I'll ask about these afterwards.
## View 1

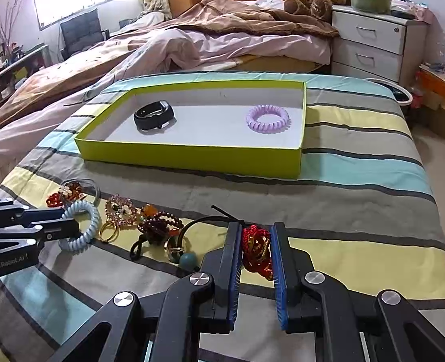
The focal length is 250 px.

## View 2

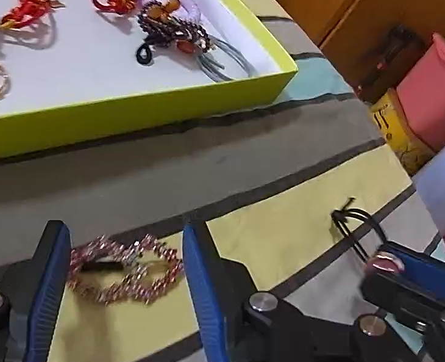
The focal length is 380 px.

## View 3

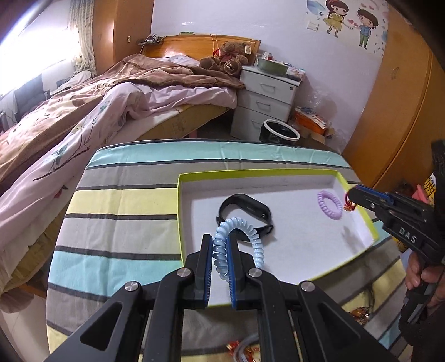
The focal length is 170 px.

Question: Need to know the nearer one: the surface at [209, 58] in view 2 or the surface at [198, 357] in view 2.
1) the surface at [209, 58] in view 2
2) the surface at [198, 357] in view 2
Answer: 2

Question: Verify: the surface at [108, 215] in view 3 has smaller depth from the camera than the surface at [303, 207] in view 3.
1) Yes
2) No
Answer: 1

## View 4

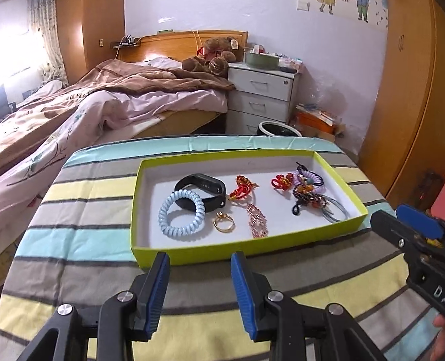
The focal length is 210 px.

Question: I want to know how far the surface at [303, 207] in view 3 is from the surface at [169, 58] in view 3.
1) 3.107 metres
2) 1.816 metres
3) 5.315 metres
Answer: 2

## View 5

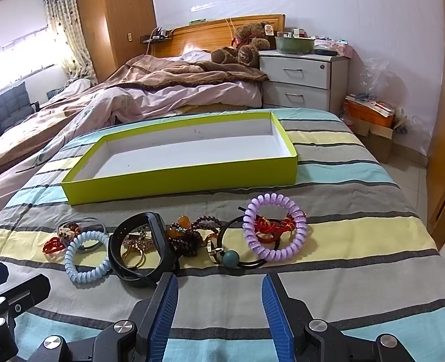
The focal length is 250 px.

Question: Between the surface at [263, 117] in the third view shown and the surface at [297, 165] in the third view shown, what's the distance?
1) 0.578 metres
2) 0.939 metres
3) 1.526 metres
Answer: 2

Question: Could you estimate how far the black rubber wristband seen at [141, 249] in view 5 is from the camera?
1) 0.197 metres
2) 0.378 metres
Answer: 1

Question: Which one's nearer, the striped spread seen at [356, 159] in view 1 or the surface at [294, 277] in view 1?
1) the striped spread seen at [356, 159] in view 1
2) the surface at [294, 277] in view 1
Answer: 2

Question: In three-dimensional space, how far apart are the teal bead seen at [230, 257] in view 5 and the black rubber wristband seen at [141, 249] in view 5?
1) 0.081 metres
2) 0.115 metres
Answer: 1

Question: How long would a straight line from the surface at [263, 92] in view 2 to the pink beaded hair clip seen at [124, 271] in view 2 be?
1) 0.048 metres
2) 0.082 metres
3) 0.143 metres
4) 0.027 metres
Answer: 3

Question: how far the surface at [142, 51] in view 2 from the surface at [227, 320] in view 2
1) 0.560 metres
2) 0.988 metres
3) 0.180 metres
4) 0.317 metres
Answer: 3

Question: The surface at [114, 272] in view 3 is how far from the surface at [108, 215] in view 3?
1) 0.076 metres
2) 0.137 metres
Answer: 1

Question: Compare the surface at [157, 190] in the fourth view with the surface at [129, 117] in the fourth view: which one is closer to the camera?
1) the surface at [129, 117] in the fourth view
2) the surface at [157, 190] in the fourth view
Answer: 2

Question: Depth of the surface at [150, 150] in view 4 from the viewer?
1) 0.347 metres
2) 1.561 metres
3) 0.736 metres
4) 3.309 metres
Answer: 1

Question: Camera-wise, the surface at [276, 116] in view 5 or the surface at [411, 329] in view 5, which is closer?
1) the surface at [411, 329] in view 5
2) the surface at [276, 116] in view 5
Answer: 1

